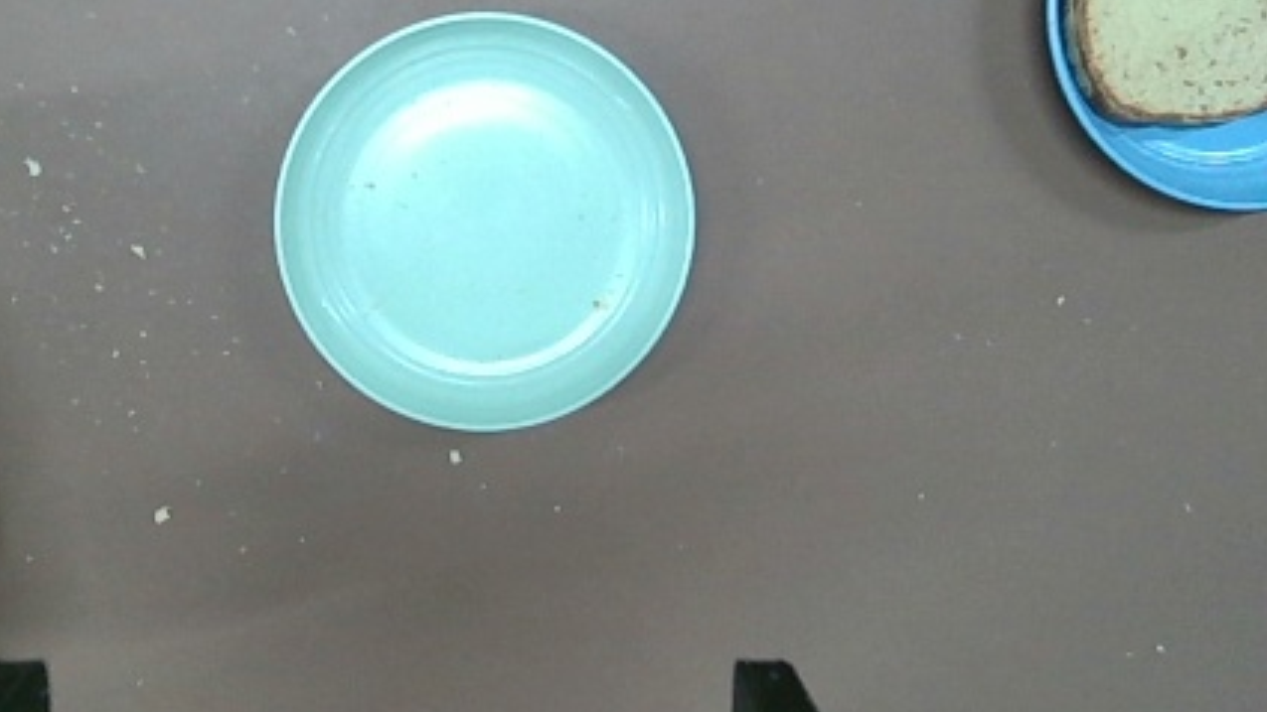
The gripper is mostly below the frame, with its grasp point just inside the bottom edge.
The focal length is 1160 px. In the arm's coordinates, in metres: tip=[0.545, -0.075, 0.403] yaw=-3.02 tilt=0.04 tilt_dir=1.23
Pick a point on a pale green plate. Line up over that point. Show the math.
Pale green plate: pixel (487, 221)
Going straight down, the gripper lands at: (461, 276)
Offset right in the image ≈ 0.013 m
Offset up in the image ≈ 0.027 m
Image right, in the arm's axes = (cos(yaw), sin(yaw)) = (cos(-3.02), sin(-3.02)) = (-0.993, -0.121)
Image up, in the arm's axes = (-sin(yaw), cos(yaw)) = (0.121, -0.993)
Move = offset right * image right + offset up * image up = 0.013 * (-0.993, -0.121) + 0.027 * (0.121, -0.993) = (-0.010, -0.028) m
New position = tip + move = (0.545, -0.075) + (-0.010, -0.028) = (0.535, -0.103) m
Length of the move = sqrt((-0.010)^2 + (-0.028)^2) = 0.030 m
Lined up before moving (within 0.02 m)? 0.030 >= 0.02, so no
